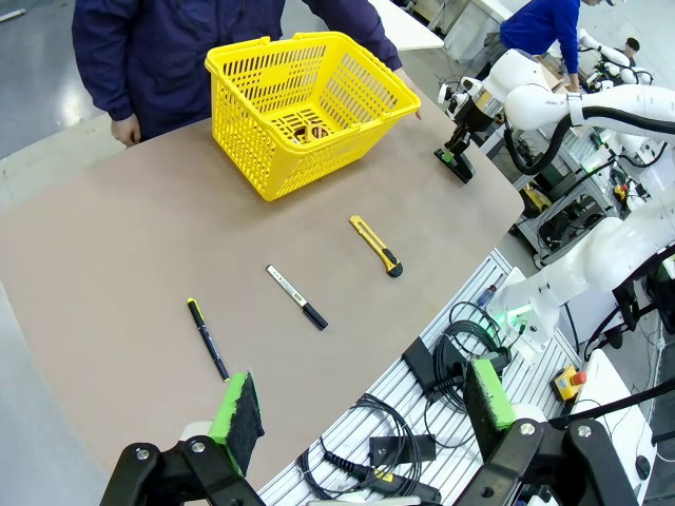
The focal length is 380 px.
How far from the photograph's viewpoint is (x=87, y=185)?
0.55m

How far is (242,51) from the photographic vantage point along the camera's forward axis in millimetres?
580

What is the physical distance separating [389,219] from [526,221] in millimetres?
1985

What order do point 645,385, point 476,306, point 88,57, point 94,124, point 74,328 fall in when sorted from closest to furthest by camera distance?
point 74,328 < point 88,57 < point 476,306 < point 94,124 < point 645,385

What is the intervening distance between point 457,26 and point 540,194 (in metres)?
2.62

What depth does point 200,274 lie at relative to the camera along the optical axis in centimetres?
57.3

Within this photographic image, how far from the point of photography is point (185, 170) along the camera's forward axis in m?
0.65

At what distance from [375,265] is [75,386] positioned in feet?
1.80

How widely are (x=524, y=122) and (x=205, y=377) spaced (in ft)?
2.48

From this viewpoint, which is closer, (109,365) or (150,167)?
(109,365)

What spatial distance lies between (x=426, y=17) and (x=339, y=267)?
4942mm

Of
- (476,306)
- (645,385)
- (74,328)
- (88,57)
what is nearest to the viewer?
(74,328)

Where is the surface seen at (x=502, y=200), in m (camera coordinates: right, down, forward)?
(0.466, -0.156, 0.997)

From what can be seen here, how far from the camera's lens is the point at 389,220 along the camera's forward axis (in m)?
0.79

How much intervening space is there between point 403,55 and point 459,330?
3368 mm

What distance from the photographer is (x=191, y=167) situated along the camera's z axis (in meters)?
0.66

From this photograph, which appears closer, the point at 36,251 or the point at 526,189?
the point at 36,251

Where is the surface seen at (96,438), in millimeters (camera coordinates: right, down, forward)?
(-319, 242, 397)

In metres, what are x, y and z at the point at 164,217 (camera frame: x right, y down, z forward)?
(-0.286, -0.064, 0.590)

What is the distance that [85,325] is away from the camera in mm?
461

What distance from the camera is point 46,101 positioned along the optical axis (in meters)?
1.56

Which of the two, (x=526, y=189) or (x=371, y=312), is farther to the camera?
(x=526, y=189)

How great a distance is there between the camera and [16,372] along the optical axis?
2.144 feet
